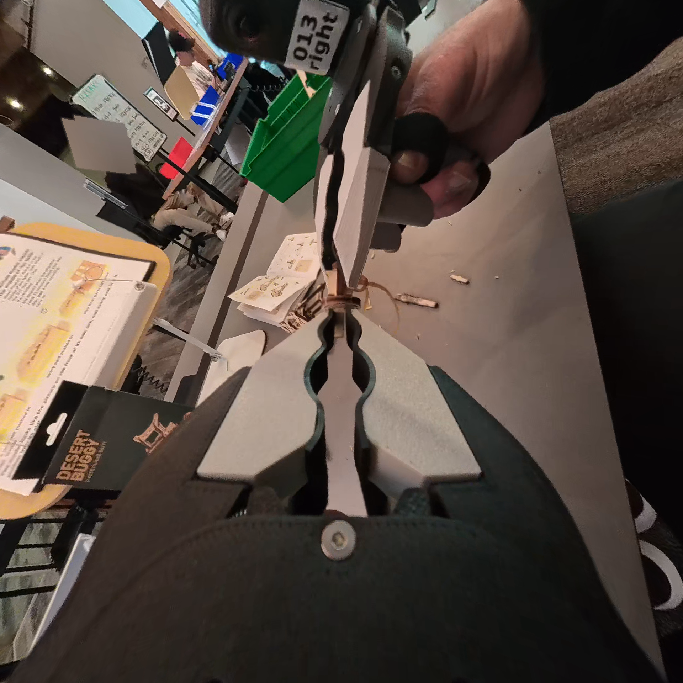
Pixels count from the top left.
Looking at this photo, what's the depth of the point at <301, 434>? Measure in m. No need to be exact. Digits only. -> 0.07
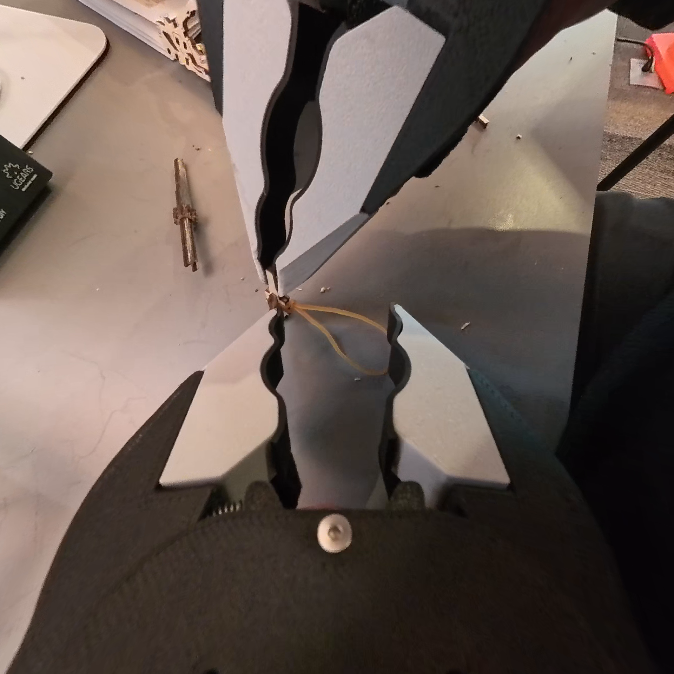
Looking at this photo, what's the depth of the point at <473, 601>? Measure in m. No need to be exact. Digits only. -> 0.04
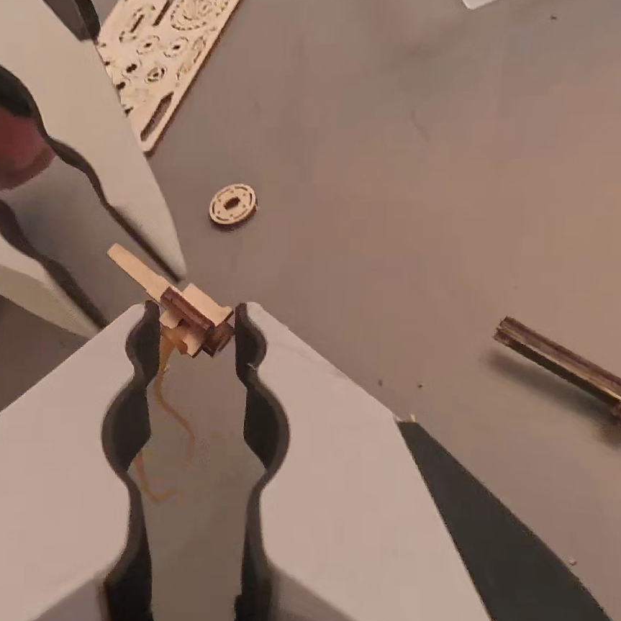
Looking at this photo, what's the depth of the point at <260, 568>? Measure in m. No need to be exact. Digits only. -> 0.07
